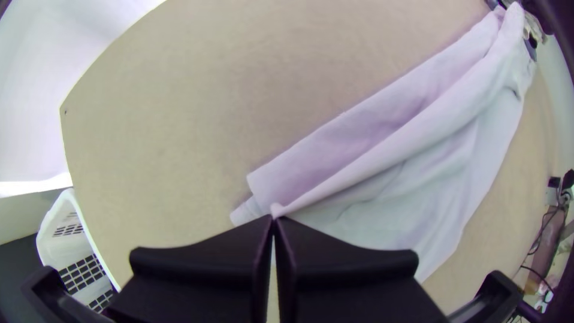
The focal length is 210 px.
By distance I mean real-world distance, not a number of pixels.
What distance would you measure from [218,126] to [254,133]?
1.34 inches

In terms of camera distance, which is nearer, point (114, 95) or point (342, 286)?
point (342, 286)

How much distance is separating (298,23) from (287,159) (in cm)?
13.7

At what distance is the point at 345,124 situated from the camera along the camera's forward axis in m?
0.170

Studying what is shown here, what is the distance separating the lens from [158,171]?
0.176 m

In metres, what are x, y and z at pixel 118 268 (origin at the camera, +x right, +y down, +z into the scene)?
(-0.222, 0.143, 0.179)

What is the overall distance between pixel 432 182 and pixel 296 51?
180 mm

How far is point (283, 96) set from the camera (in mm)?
174

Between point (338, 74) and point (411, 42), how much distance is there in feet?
0.352

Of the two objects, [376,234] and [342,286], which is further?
[376,234]

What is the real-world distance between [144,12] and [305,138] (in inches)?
10.70

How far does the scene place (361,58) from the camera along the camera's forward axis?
0.568ft

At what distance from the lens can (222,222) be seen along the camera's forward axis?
6.96 inches

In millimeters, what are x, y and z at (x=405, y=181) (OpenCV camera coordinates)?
(106, 17, 162)

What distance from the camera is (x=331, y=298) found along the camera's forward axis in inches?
1.44

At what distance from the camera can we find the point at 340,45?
17.3 centimetres

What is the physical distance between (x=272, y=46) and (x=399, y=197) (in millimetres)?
182

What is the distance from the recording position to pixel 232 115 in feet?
0.572

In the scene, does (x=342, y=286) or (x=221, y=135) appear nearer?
(x=342, y=286)

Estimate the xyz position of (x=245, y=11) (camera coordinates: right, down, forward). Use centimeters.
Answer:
(-4.0, -15.7, 17.2)

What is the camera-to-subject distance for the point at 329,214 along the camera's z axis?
0.550ft
